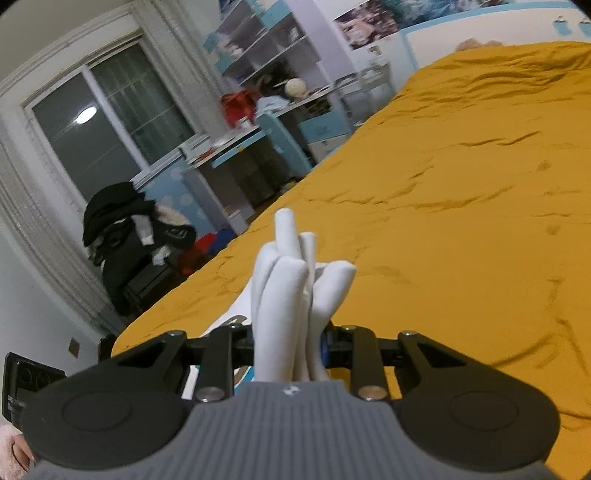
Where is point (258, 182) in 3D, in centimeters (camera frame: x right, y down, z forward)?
(-35.9, -70.6, 287.0)

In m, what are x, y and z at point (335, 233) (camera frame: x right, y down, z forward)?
(0.092, -0.034, 0.595)

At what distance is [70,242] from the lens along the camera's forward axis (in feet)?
6.00

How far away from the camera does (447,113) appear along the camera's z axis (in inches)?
34.71

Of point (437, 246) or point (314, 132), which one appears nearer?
point (437, 246)

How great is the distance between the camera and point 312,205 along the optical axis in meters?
0.76

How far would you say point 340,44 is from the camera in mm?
1694

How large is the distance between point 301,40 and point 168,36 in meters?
1.53

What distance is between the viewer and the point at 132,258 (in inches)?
70.40

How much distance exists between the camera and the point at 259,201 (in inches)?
114.16

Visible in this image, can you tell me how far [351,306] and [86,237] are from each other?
2236 mm

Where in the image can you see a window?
[107,132]

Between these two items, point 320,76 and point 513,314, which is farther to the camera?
point 320,76

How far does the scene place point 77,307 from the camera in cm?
187.4

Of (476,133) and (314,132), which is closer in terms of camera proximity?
(476,133)

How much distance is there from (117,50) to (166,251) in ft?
7.62

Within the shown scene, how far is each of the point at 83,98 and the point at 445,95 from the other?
3.00 m

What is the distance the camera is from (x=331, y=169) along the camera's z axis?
35.15 inches

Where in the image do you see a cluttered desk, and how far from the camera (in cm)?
(236, 143), 213.1 cm
